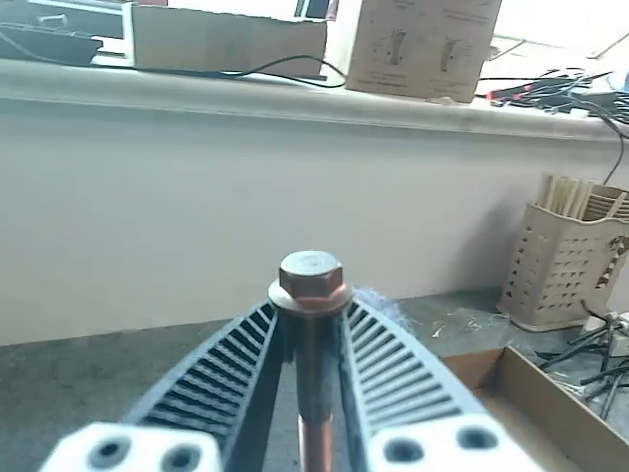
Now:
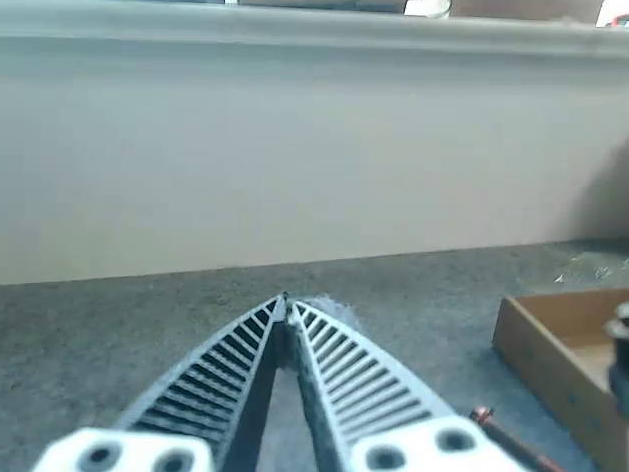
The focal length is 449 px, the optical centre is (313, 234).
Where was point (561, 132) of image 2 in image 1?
[440, 198]
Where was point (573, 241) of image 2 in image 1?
[449, 294]
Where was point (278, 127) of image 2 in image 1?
[174, 185]
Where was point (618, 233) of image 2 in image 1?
[489, 285]
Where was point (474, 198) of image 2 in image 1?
[365, 255]
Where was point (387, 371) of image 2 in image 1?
on the gripper
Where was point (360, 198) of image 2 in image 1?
[258, 255]
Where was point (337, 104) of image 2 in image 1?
[236, 165]
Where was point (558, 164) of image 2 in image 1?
[438, 225]
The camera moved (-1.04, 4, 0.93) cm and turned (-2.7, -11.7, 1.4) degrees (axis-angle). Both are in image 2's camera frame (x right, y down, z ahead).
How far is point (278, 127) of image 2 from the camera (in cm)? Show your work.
Match in image 1: (174, 185)
Lens distortion: small
With the camera's turn undone = (174, 185) rotated by (2.7, 11.7, -1.4) degrees = (268, 168)
Shift in y = 168 - 127 = 41 px
Pixels from centre = 168 - 234 = -66 px
Depth = (focal length * move down - pixels from centre * move ahead) / shift = (449 * 4 - (-66) * 0.93) / 41 = (1796 - (-61.38)) / 41 = 1857.38 / 41 = 45.3 cm
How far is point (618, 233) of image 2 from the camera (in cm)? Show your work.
Match in image 1: (489, 285)
Lens distortion: small
With the camera's turn undone = (489, 285) rotated by (2.7, 11.7, -1.4) degrees = (606, 262)
Shift in y = 262 - 233 = 29 px
Pixels from centre = 262 - 234 = 28 px
Depth = (focal length * move down - pixels from centre * move ahead) / shift = (449 * 4 - 28 * 0.93) / 29 = (1796 - 26.04) / 29 = 1769.96 / 29 = 61.0 cm
